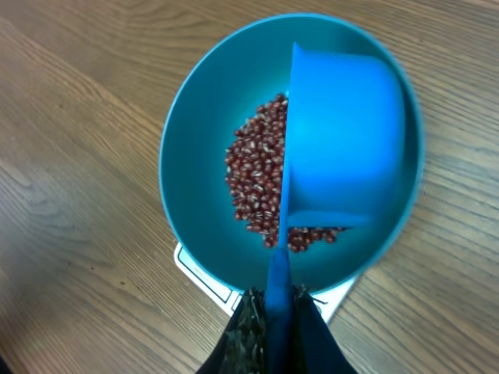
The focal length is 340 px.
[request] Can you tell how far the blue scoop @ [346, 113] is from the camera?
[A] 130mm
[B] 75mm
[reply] [A] 130mm
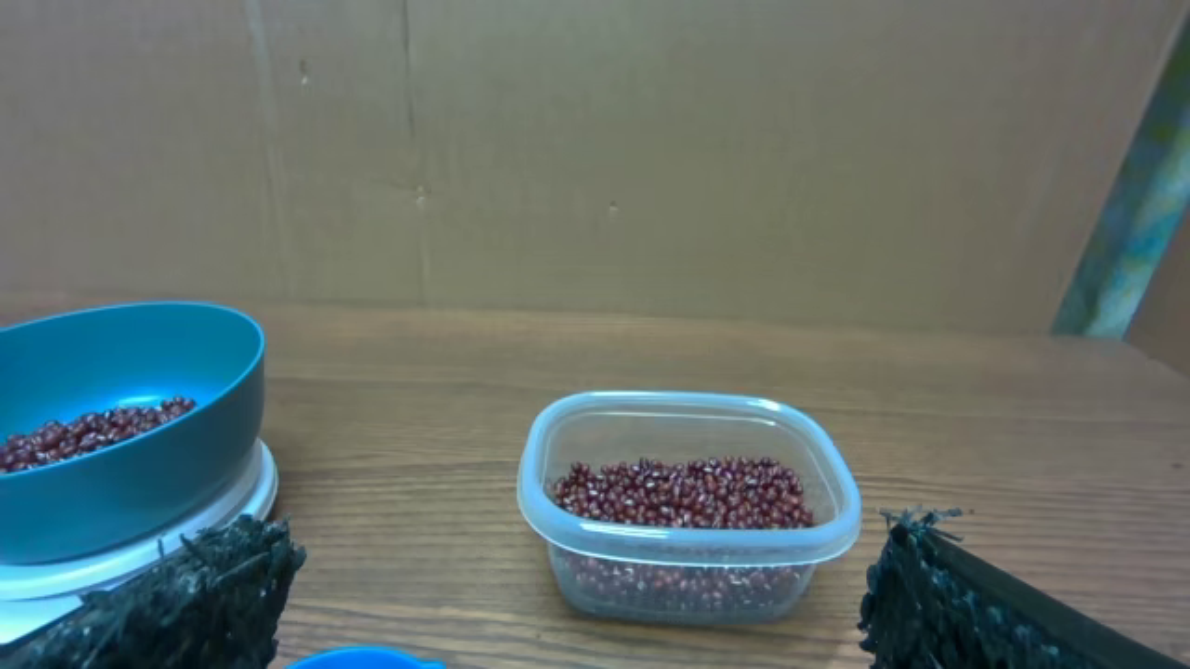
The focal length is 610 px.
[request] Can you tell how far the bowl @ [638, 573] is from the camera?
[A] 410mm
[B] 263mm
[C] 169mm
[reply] [B] 263mm
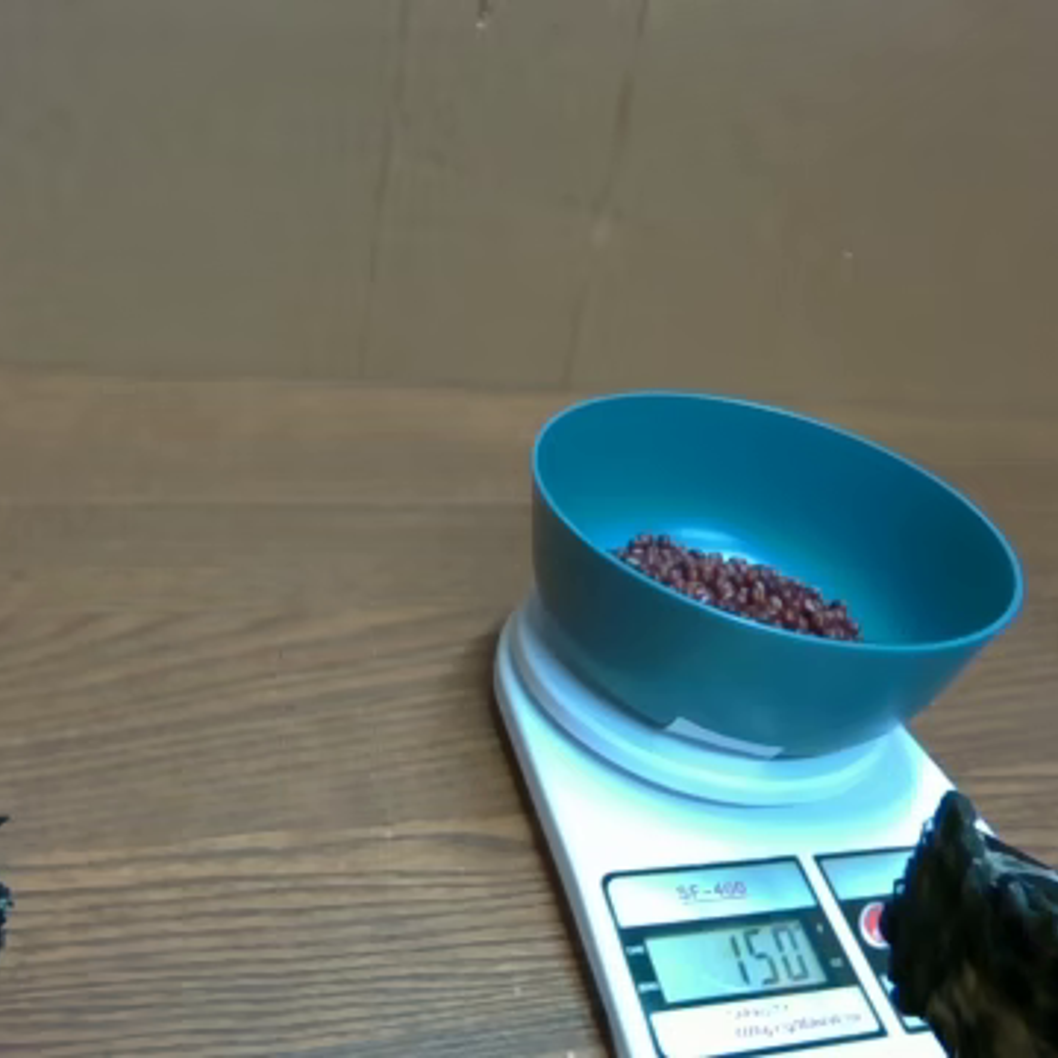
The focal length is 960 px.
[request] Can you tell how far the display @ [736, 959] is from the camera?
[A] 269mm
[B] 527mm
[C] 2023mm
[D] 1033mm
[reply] [A] 269mm
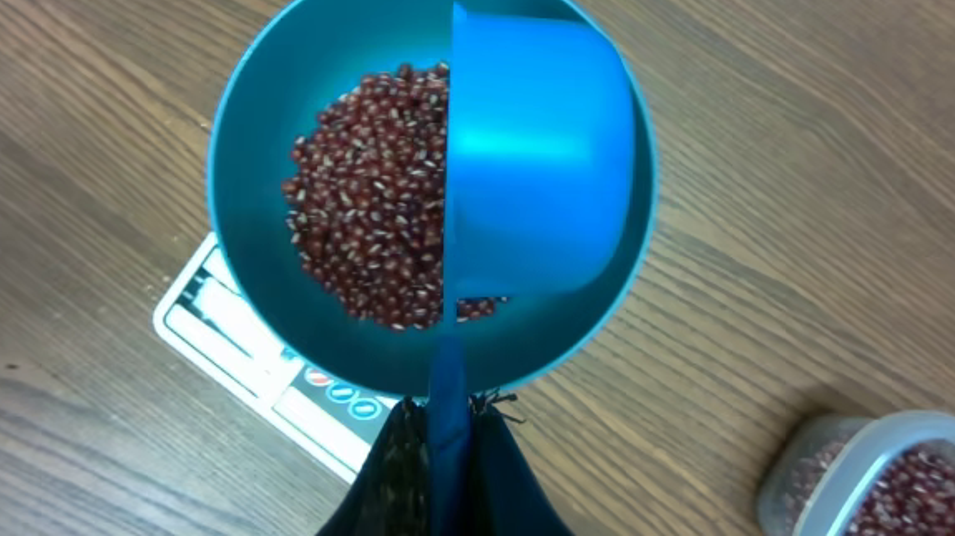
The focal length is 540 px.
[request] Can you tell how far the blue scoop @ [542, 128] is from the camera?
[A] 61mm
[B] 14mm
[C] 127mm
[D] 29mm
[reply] [C] 127mm
